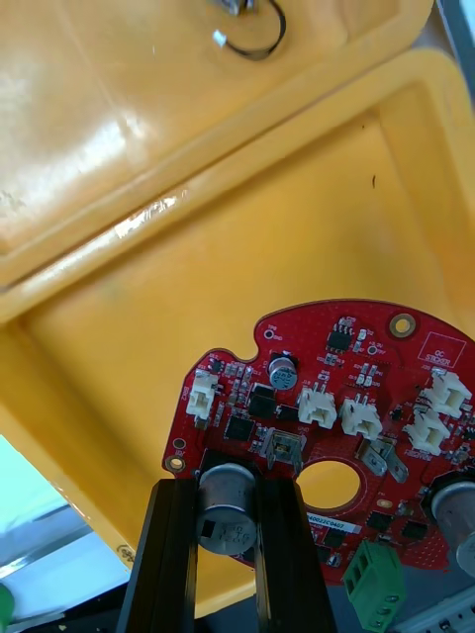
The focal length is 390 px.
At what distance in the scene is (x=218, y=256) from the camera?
289mm

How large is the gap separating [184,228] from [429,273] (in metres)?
0.19

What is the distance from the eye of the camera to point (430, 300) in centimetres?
30.6

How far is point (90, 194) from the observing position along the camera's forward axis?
27.2 centimetres

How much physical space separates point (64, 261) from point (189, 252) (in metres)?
0.09

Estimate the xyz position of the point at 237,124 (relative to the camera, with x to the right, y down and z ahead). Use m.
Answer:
(0.005, -0.095, 0.200)

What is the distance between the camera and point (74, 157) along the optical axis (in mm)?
263

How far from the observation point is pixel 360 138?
26.3 cm

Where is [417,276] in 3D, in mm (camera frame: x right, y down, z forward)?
(146, -24, 299)

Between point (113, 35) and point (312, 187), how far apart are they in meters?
0.16

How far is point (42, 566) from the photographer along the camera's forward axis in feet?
1.27

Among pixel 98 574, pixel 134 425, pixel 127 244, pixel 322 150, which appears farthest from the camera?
pixel 98 574

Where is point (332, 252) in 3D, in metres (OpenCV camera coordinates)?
(0.078, -0.041, 0.290)

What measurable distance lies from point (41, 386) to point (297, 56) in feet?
0.97

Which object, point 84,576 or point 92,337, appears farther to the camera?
point 84,576

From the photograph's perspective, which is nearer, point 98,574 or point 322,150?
point 322,150

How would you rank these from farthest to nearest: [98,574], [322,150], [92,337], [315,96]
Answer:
1. [98,574]
2. [92,337]
3. [322,150]
4. [315,96]

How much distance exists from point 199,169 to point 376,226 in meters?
0.15

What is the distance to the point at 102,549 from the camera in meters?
0.38

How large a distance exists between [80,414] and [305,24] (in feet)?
1.07

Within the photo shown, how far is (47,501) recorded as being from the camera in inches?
14.18

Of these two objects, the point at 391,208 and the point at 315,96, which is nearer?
the point at 315,96

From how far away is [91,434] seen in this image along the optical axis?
325 millimetres
